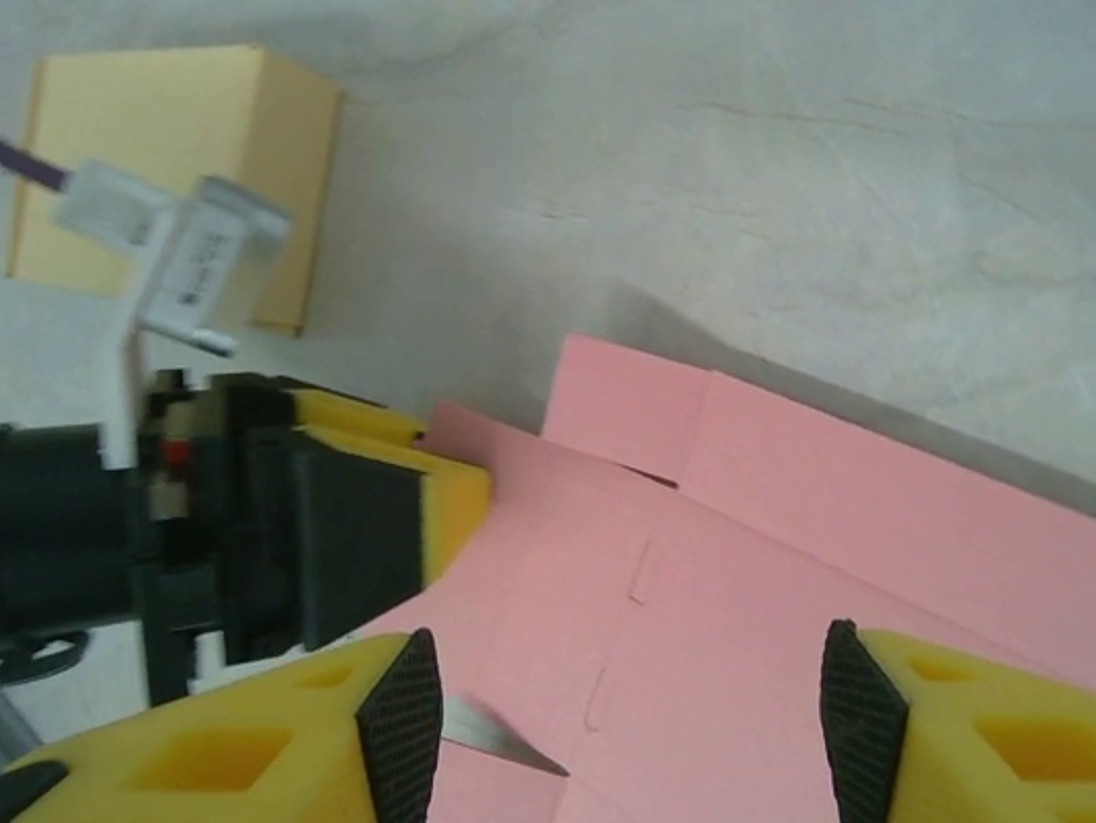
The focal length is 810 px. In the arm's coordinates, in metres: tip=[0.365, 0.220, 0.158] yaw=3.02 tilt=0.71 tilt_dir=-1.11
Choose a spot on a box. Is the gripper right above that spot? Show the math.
Box: at (245, 115)
Going straight down, the gripper lands at: (857, 549)
Gap right in the image ≈ -0.211 m
Gap up in the image ≈ 0.157 m
Image right, in the arm's axes = (cos(yaw), sin(yaw)) = (cos(3.02), sin(3.02)) = (-0.993, 0.121)
Image up, in the arm's axes = (-sin(yaw), cos(yaw)) = (-0.121, -0.993)
Move = gap right × image right + gap up × image up = -0.211 × (-0.993, 0.121) + 0.157 × (-0.121, -0.993) = (0.191, -0.181) m
New position = tip + move = (0.365, 0.220) + (0.191, -0.181) = (0.556, 0.039) m
Distance to move = √(0.191² + (-0.181)²) = 0.263 m
Lined up (within 0.02 m)? 0.263 ≥ 0.02, so no
